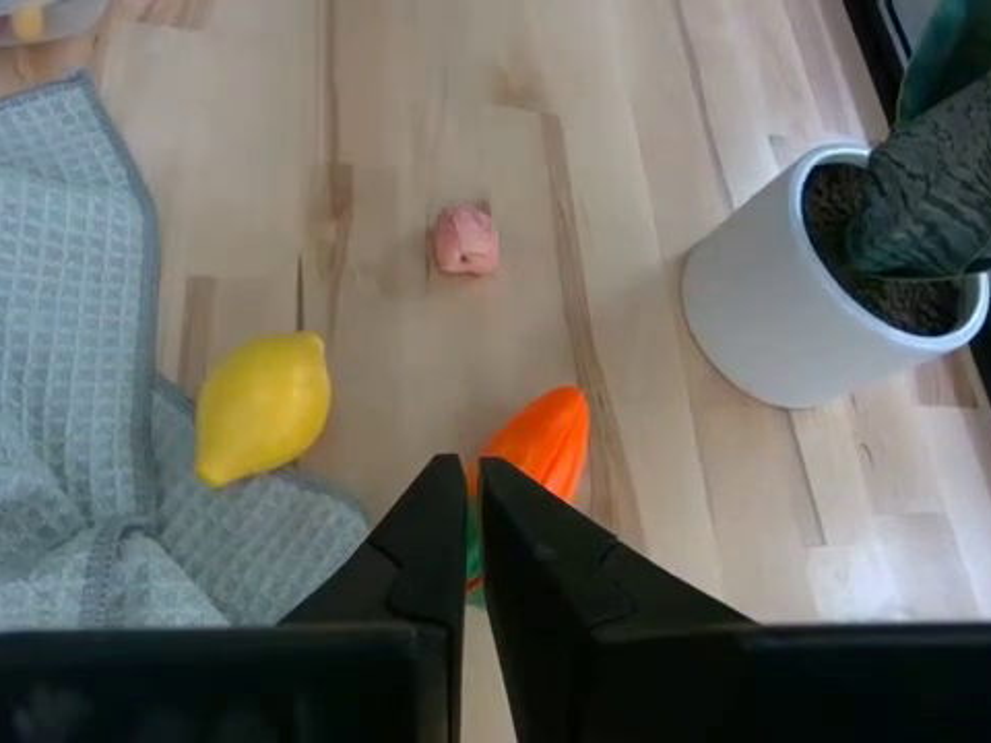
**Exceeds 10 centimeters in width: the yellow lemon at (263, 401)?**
no

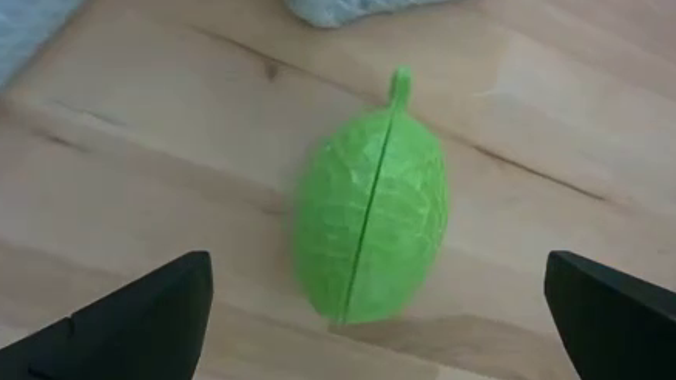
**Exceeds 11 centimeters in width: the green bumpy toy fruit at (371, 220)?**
no

